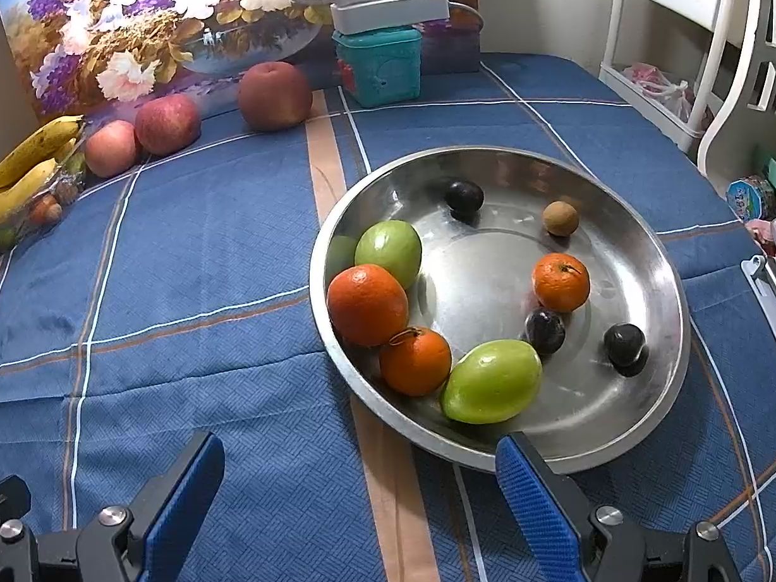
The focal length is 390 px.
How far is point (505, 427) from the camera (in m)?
0.185
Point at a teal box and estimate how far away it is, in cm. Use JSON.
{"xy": [381, 61], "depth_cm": 31.5}
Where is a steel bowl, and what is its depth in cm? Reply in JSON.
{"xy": [472, 292], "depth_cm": 23.2}
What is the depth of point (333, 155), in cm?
30.8
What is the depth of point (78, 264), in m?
0.294
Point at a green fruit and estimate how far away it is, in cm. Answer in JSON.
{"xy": [497, 378], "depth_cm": 16.8}
